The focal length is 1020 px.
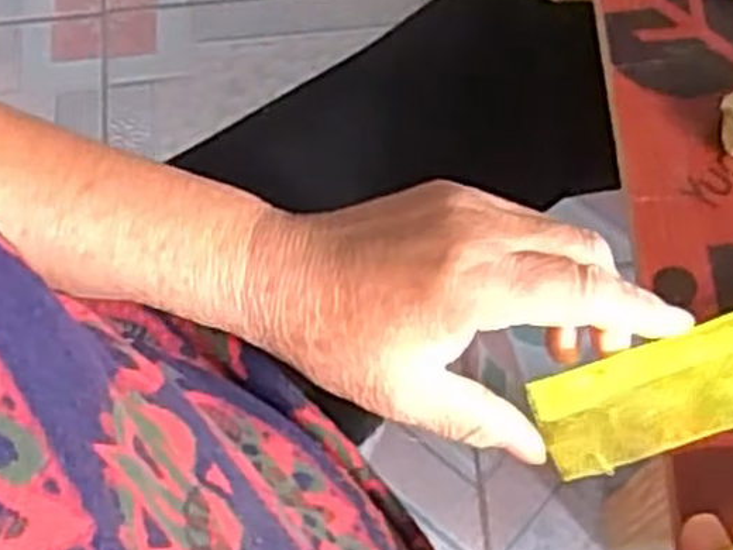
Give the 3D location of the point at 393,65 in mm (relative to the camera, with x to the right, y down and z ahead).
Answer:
(15, -113, 567)

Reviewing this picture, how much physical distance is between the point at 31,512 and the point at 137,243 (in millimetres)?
180

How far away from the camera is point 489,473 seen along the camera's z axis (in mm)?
850

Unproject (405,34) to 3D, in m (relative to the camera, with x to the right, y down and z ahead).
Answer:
(0.021, -0.131, 0.572)

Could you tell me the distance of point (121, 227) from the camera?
345 millimetres

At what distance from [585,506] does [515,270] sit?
543 mm

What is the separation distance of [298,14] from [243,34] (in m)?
0.057

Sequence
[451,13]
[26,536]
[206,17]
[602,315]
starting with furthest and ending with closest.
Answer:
[206,17] → [451,13] → [602,315] → [26,536]

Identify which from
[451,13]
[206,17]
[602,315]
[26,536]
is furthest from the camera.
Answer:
[206,17]

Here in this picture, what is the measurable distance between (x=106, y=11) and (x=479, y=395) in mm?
787

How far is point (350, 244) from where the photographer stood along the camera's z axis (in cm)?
34.5

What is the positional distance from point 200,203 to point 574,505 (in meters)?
0.562

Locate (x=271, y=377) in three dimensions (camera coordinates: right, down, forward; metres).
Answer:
(-0.038, 0.041, 0.403)

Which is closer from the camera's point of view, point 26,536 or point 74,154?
point 26,536

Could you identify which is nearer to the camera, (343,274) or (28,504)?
(28,504)

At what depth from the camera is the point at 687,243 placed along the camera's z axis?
39.2cm

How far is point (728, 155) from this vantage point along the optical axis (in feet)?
1.328

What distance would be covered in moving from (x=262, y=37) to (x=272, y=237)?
699mm

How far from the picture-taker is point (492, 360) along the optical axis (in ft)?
2.895

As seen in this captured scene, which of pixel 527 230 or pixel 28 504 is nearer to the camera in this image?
pixel 28 504

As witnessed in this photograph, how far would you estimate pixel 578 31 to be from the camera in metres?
0.557

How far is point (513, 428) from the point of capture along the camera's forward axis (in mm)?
353

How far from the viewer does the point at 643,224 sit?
395 mm
